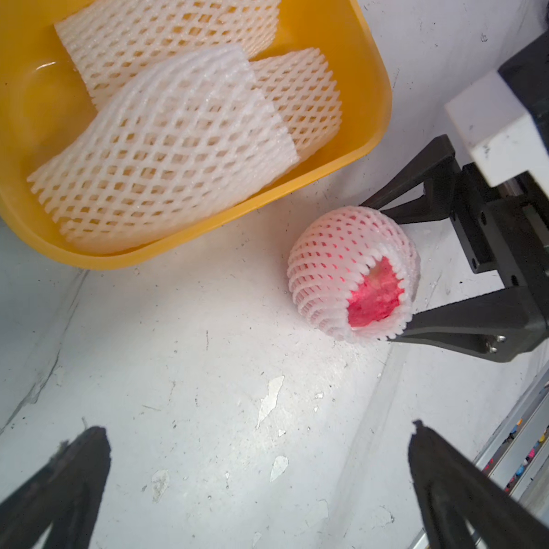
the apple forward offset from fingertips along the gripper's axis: 9.7 centimeters.
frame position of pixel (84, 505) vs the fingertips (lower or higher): Lower.
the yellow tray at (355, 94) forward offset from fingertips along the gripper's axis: 20.0 centimeters.
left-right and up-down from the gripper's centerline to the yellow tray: Right by 6.9 centimeters / up by 9.4 centimeters.
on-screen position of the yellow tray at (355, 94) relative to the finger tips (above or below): Above.
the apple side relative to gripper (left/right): Right.
